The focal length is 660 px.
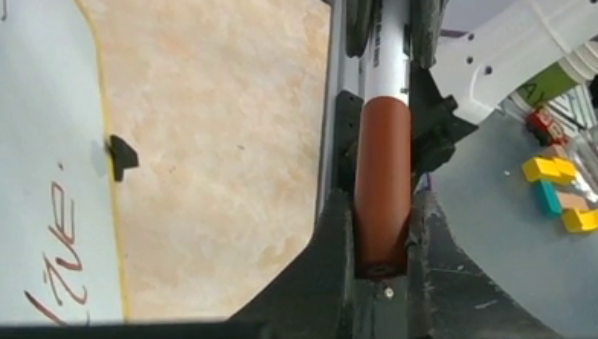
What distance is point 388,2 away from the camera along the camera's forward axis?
0.163 meters

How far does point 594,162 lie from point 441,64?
1.693 feet

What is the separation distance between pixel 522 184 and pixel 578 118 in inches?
12.28

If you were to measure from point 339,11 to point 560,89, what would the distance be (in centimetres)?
37.8

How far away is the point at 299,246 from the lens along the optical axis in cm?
59.3

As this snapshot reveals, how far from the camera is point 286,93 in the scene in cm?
69.0

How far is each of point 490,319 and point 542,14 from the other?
1.610 feet

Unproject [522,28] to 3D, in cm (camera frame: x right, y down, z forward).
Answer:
(18.6, -11.7, 52.3)

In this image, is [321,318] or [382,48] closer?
[321,318]

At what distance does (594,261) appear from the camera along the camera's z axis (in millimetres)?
888

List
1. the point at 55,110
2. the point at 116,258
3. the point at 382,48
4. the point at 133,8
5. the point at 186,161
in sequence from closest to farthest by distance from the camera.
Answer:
the point at 382,48 → the point at 55,110 → the point at 116,258 → the point at 186,161 → the point at 133,8

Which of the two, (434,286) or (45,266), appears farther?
(45,266)

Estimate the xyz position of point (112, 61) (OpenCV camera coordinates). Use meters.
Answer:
(-0.155, -0.092, 0.575)

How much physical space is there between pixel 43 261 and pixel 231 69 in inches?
13.93

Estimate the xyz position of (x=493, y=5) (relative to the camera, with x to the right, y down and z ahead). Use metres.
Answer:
(0.272, -0.230, 0.884)

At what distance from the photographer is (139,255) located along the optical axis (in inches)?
19.65

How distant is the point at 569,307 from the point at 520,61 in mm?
398

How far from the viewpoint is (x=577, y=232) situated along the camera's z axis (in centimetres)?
89.8

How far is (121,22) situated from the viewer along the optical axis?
0.604 m

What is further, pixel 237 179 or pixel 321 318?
pixel 237 179

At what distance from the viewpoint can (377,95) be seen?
150mm

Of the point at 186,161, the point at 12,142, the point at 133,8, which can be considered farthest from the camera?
the point at 133,8

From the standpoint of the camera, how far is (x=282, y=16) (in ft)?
2.480
